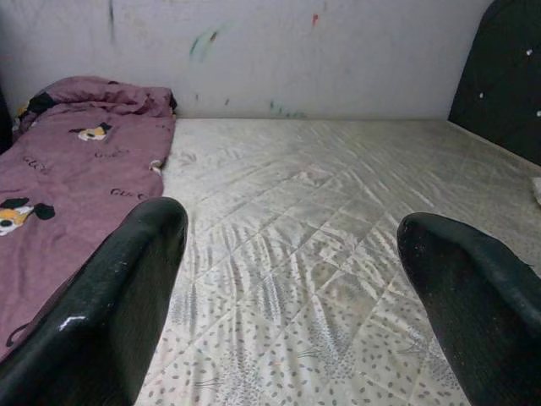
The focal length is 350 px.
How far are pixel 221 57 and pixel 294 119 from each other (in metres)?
0.364

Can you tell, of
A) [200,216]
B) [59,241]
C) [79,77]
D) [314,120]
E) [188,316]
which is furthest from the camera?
[314,120]

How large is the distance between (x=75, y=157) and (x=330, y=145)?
0.752 meters

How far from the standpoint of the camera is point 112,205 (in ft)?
2.366

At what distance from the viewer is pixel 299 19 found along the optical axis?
1.226 meters

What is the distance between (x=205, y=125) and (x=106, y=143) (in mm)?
365

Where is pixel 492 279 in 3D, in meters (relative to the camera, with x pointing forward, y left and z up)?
(0.066, -0.042, -0.015)

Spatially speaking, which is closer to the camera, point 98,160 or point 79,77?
point 98,160

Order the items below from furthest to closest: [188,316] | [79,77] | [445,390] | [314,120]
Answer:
1. [314,120]
2. [79,77]
3. [188,316]
4. [445,390]

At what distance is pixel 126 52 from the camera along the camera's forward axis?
117.2 centimetres

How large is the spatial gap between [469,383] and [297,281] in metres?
0.536

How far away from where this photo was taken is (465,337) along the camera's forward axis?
74mm

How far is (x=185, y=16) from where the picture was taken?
1.156m

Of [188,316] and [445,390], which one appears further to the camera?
[188,316]

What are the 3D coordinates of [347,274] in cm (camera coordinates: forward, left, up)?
(62.5, -13.3, -13.0)

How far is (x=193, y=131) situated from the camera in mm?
1183

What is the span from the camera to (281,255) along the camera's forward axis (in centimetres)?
65.7

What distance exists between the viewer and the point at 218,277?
59.6 cm

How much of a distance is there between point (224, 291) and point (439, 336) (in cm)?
51.0

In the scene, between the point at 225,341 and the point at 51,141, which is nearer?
the point at 225,341

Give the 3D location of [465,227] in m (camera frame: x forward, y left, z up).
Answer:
(0.084, -0.047, -0.006)

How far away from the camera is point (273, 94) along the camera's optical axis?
1.335 metres

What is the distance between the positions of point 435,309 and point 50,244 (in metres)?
0.675
